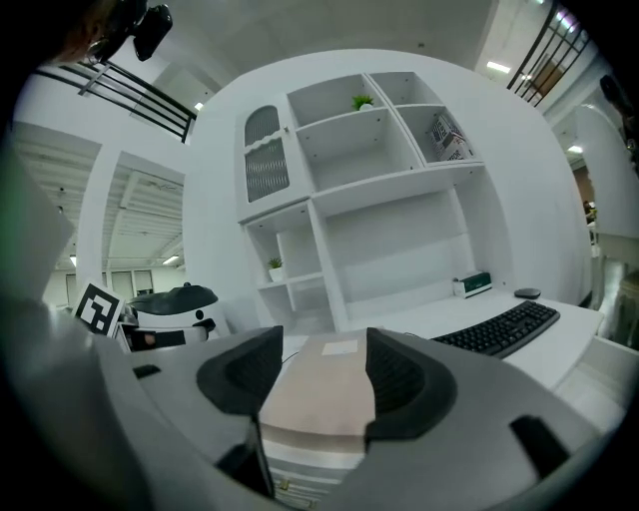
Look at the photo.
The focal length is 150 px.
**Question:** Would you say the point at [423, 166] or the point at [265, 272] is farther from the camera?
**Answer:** The point at [265, 272], it's more distant.

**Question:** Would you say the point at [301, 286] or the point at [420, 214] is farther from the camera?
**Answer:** The point at [301, 286], it's more distant.

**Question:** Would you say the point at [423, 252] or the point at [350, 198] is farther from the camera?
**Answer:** The point at [423, 252], it's more distant.

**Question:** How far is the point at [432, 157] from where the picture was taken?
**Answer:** Its depth is about 59.1 cm.

